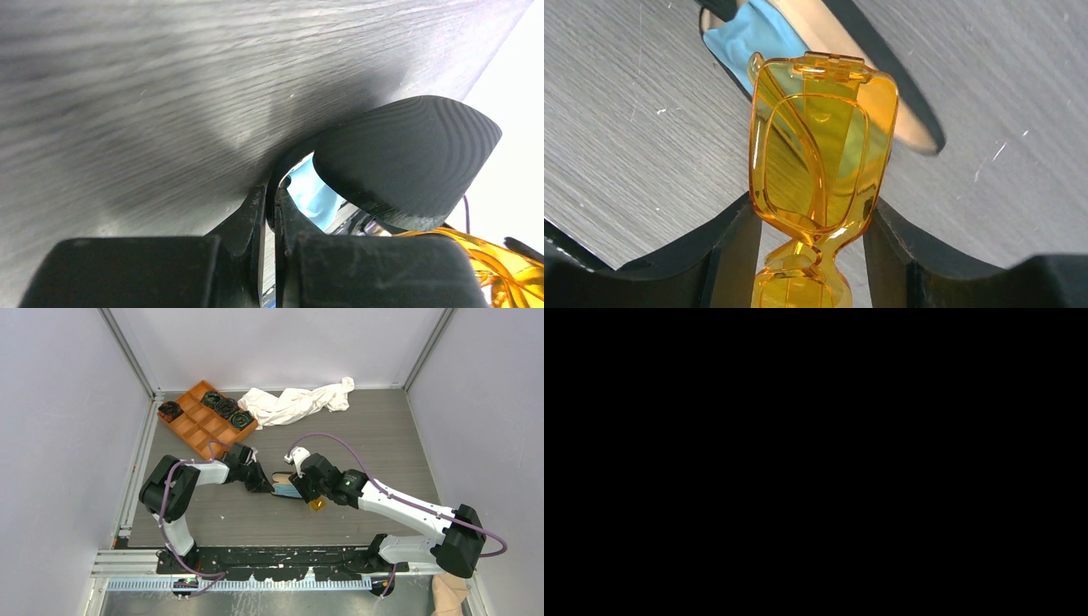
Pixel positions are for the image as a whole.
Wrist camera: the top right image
### Of the sunglasses @ column 822, row 146 and the light blue cloth @ column 734, row 29, which is a longer way from the camera?
light blue cloth

### Checking: how far is the point at column 615, row 245 from the point at column 614, row 144? Report lengths in cm. No need to be exact. Just the number.
8

### farther from camera: the point at column 762, row 84 or the point at column 920, row 118?
point at column 920, row 118

### Where along the depth axis is the point at column 614, row 144, counting from the camera? Report lengths in cm. No need to be exact. Just the number.
25

### what is distance between the sunglasses @ column 822, row 146 and the light blue cloth @ column 734, row 29
Report lengths in cm. No need to be exact. Just the number.
15

### What's the distance from my viewpoint to the point at column 615, row 245? Report lengths in cm. No need to be exact. Just the number.
26

